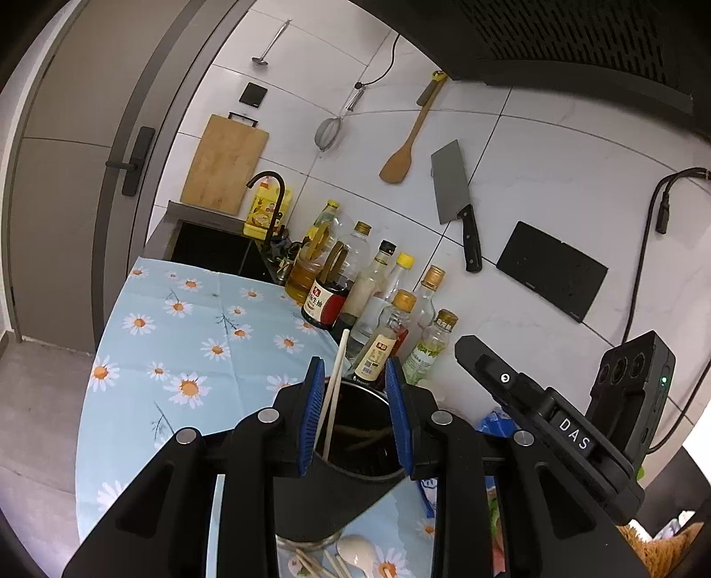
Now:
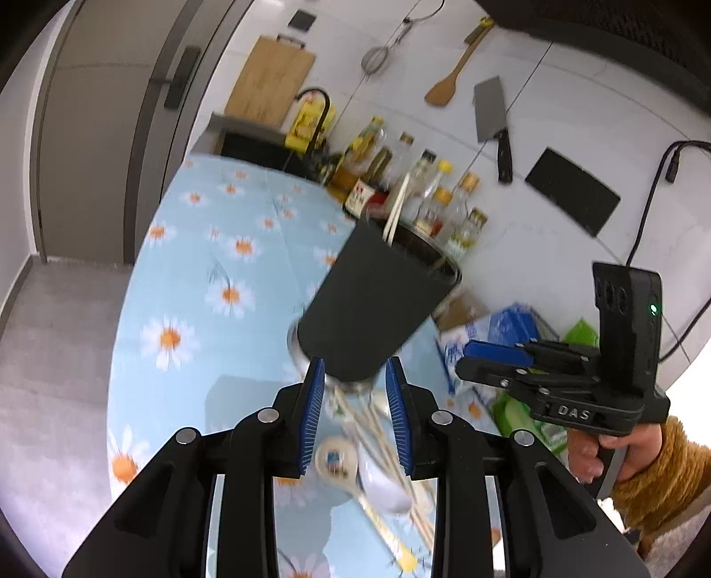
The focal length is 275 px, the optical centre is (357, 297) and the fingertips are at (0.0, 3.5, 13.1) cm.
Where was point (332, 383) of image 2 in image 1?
[294, 546]
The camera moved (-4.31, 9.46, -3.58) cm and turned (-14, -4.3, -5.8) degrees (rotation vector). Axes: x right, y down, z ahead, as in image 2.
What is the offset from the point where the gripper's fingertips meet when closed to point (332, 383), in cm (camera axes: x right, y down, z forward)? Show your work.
Match in image 1: (294, 546)
Lens distortion: too large to triangulate
Estimated depth ≈ 27.5 cm
Right of the camera ≈ -2.6 cm
Down from the camera ≈ 8.9 cm
From the fingertips = (right, down, depth) − fingertips = (-2.6, 8.9, 27.5) − (0.0, 3.5, 13.1) = (-2.6, 5.4, 14.4) cm
Between the fingers? no
